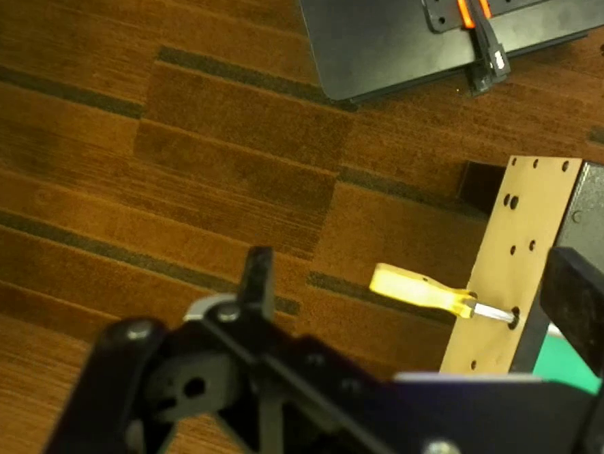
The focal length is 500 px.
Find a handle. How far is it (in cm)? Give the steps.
Pixel: (418, 289)
Edge pixels: (373, 275), (474, 306)
Apparent size = sqrt((474 - 373)**2 + (306 - 275)**2) = 106 px
Actual size ~ 12.6 cm
Depth = focal length * actual size / apparent size = 500 * 12.6 / 106 = 59.4 cm
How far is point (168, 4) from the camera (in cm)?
154.8
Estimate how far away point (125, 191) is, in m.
1.642
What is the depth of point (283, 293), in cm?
160.0
